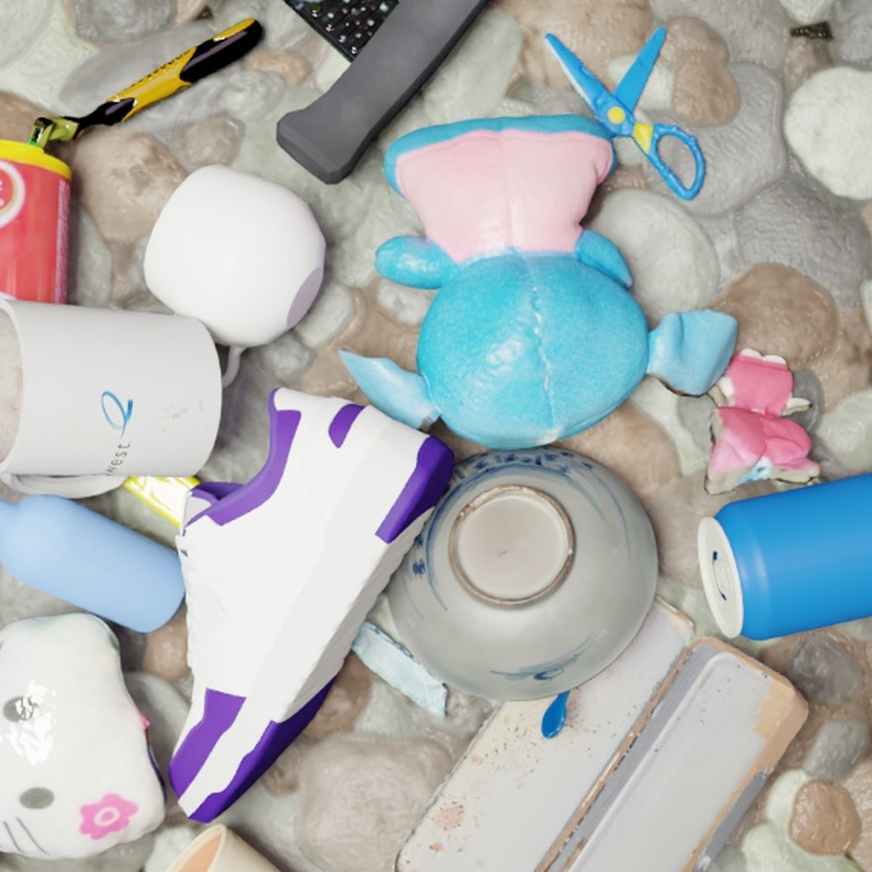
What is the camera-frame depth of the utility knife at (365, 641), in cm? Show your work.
Opposite edges: (132, 478), (448, 711)
Physical size across the line of sight ≈ 21.8 cm
Size in the image = √((448 − 132)² + (711 − 478)²) = 393 px
Focal length ≈ 1400 px
Depth = focal length × physical size ÷ size in the image = 1400 × 21.8 ÷ 393 = 77.7 cm
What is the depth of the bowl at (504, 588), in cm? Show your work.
Opposite edges: (388, 584), (658, 583)
Physical size across the line of sight ≈ 14.4 cm
Size in the image = √((658 − 388)² + (584 − 583)²) = 270 px
Depth = focal length × physical size ÷ size in the image = 1400 × 14.4 ÷ 270 = 74.7 cm
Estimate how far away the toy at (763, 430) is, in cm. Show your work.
Opposite edges: (747, 348), (747, 483)
Physical size across the line of sight ≈ 7.7 cm
Size in the image = 483 − 348 = 135 px
Depth = focal length × physical size ÷ size in the image = 1400 × 7.7 ÷ 135 = 79.9 cm
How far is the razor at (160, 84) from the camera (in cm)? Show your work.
Opposite edges: (30, 144), (264, 31)
Physical size across the line of sight ≈ 14.3 cm
Size in the image = √((264 − 30)² + (144 − 31)²) = 260 px
Depth = focal length × physical size ÷ size in the image = 1400 × 14.3 ÷ 260 = 77.0 cm
